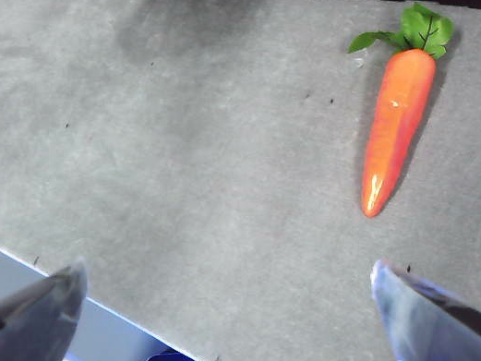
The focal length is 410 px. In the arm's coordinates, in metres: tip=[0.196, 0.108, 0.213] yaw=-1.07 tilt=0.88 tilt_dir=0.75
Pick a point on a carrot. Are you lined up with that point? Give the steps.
Carrot: pixel (397, 125)
Spot straight below the gripper: (309, 348)
Gap right in the image ≈ 0.085 m
Gap up in the image ≈ 0.157 m
Image right, in the arm's axes = (cos(yaw), sin(yaw)) = (cos(-1.07), sin(-1.07)) = (0.480, -0.877)
Image up, in the arm's axes = (-sin(yaw), cos(yaw)) = (0.877, 0.480)
Move = gap right × image right + gap up × image up = 0.085 × (0.480, -0.877) + 0.157 × (0.877, 0.480) = (0.178, 0.001) m
Goal = tip + move = (0.196, 0.108) + (0.178, 0.001) = (0.374, 0.109) m
Distance to move = √(0.178² + 0.001²) = 0.178 m
Lined up (within 0.02 m)? 0.178 ≥ 0.02, so no
